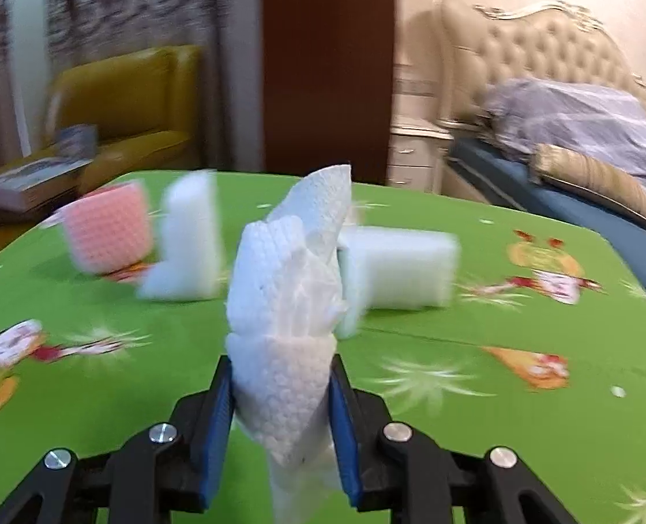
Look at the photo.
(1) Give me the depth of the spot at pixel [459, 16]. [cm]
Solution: 142.1 cm
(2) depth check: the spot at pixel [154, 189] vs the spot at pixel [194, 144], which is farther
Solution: the spot at pixel [194, 144]
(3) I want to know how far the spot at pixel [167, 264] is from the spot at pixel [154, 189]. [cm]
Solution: 30.0 cm
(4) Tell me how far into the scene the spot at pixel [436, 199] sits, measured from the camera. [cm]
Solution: 46.8 cm
